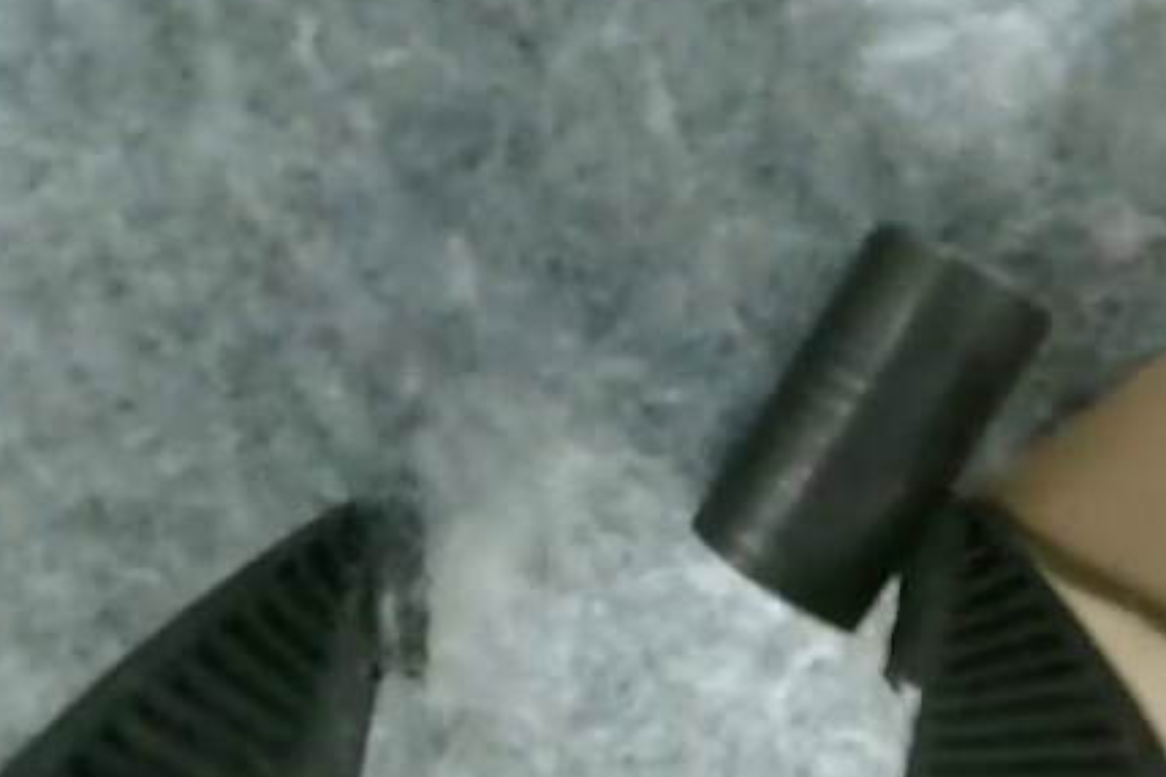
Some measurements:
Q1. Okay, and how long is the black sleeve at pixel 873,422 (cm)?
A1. Best guess, 3.4 cm.

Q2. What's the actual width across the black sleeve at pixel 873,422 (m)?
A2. I'd estimate 0.018 m.

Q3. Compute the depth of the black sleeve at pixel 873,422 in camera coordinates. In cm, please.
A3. Somewhere near 10.8 cm.

